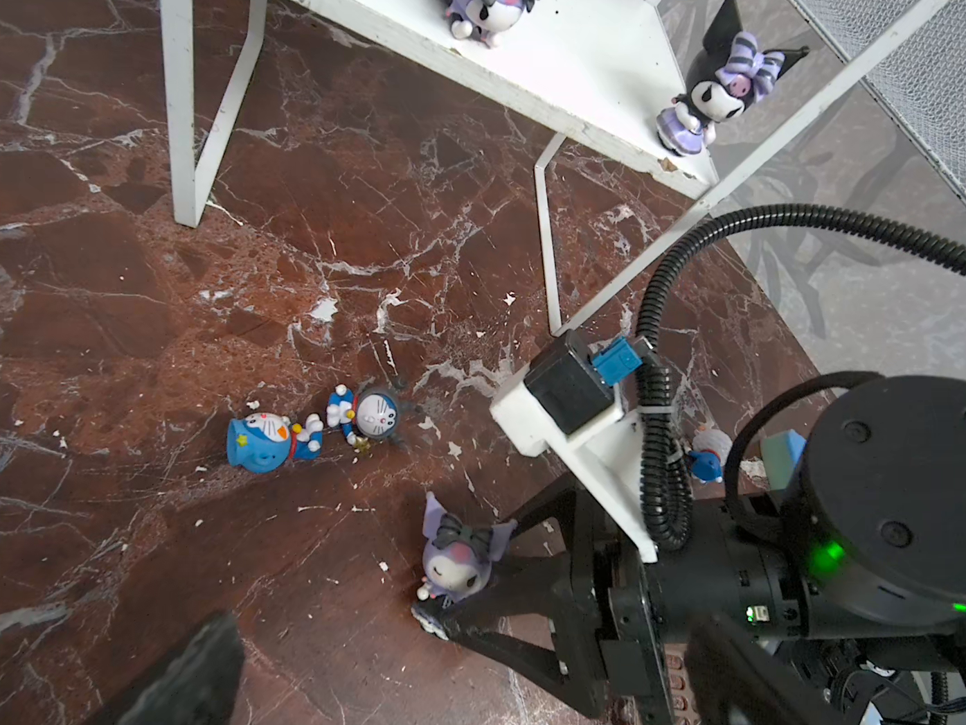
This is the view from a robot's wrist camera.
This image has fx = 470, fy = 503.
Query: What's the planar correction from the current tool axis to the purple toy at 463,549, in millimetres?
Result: The in-plane displacement from the gripper axis to the purple toy at 463,549 amounts to 2 millimetres to the right and 111 millimetres down.
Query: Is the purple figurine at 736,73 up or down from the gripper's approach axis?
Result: For pointing at the purple figurine at 736,73, the required vertical shift in the tool frame is up.
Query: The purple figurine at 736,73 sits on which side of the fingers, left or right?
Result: Relative to my fingers, the purple figurine at 736,73 is on my right.
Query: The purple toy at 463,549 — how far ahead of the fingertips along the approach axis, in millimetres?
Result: Along where the gripper points, the separation between its tips and the purple toy at 463,549 is 128 millimetres.
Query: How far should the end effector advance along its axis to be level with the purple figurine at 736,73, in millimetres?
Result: The axial distance from the jaws to the purple figurine at 736,73 is 199 millimetres.
